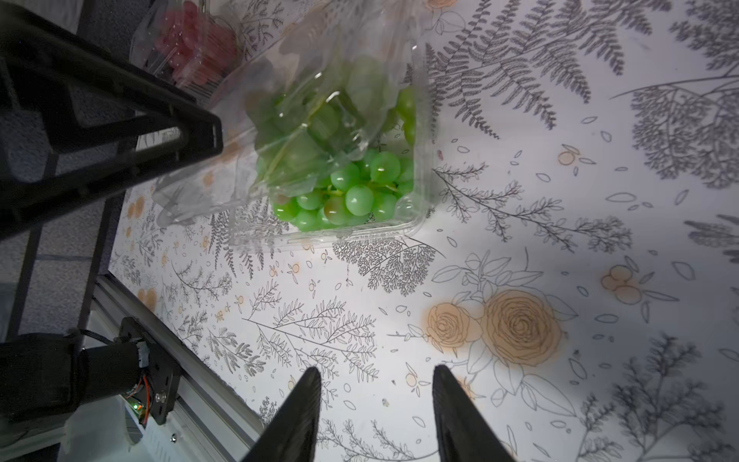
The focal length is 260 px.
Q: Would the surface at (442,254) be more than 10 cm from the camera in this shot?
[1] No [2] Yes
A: [2] Yes
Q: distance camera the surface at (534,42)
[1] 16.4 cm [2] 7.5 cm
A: [1] 16.4 cm
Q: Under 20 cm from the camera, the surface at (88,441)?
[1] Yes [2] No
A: [2] No
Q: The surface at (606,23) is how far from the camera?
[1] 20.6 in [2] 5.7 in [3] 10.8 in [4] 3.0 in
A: [2] 5.7 in
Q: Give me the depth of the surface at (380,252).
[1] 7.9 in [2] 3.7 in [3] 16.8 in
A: [1] 7.9 in
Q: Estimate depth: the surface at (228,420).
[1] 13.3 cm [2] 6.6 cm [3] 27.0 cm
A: [3] 27.0 cm
